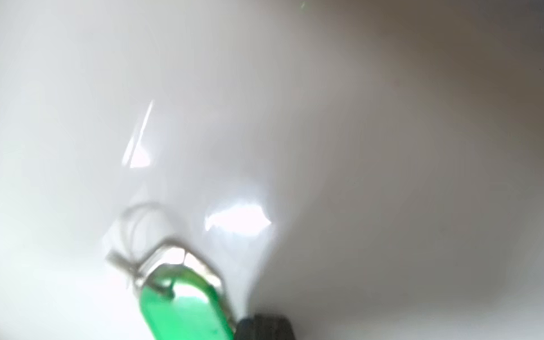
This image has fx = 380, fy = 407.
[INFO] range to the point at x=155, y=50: 7cm
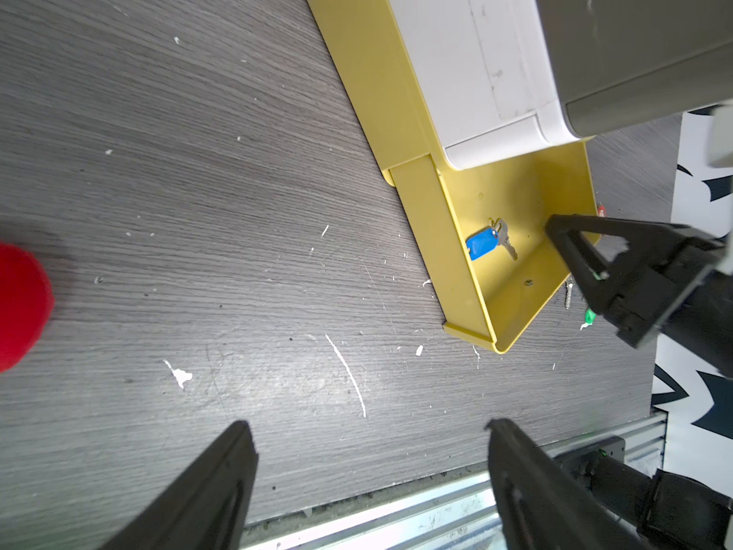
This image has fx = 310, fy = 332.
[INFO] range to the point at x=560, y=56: 13cm
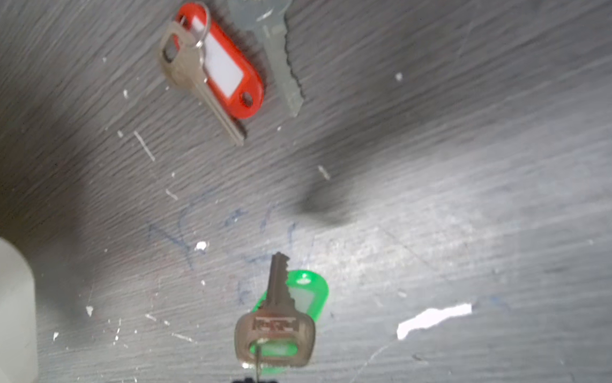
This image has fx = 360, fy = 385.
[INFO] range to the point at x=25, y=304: 14cm
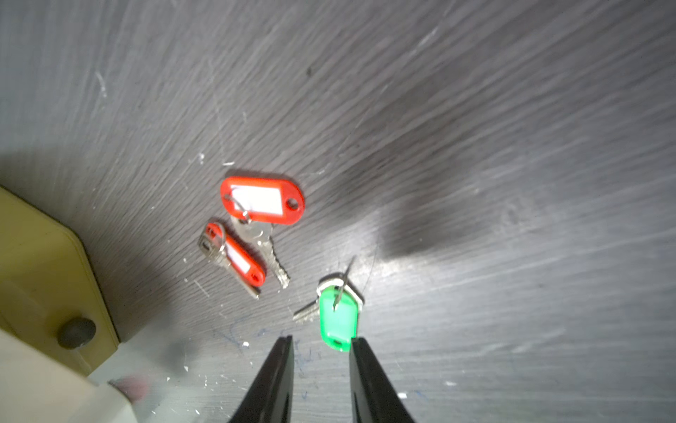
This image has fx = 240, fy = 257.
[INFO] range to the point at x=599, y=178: 7cm
